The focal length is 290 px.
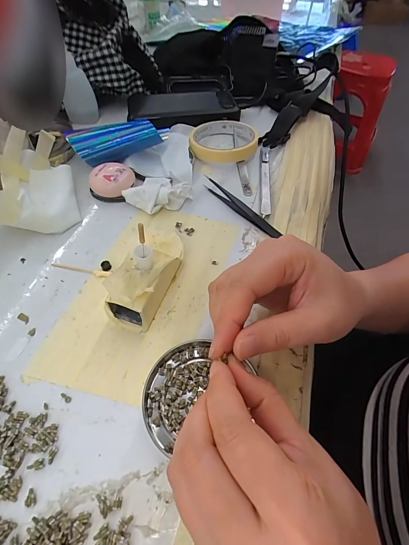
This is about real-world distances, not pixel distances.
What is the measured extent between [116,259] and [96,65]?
30.6cm

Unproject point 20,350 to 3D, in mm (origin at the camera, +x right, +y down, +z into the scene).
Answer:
(-140, 59, 222)

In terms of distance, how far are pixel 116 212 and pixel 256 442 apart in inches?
10.54

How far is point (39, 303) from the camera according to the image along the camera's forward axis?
247 mm

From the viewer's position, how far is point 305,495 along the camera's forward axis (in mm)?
107

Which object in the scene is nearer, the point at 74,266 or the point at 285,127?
the point at 74,266

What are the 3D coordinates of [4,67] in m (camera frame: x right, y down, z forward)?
(-0.305, -0.313, 0.449)

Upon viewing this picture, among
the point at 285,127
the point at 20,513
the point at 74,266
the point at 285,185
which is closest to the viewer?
the point at 20,513

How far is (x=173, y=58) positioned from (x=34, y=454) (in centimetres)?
58.3

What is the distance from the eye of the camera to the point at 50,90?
464mm

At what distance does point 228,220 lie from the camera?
12.37 inches

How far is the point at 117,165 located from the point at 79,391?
9.54 inches

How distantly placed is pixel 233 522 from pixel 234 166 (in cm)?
34.6

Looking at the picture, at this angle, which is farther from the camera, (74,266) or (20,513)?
(74,266)

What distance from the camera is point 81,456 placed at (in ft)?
0.601

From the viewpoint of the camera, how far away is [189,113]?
0.408m

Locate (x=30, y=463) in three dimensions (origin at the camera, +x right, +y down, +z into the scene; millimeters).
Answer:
(-106, 116, 179)

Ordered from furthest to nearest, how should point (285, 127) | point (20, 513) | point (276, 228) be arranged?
point (285, 127) > point (276, 228) > point (20, 513)

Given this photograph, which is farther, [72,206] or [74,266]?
[72,206]

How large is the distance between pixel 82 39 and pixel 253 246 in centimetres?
40.3

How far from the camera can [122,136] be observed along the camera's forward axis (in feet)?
1.084

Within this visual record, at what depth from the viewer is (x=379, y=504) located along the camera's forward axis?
25.2 cm

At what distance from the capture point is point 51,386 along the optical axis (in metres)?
0.207
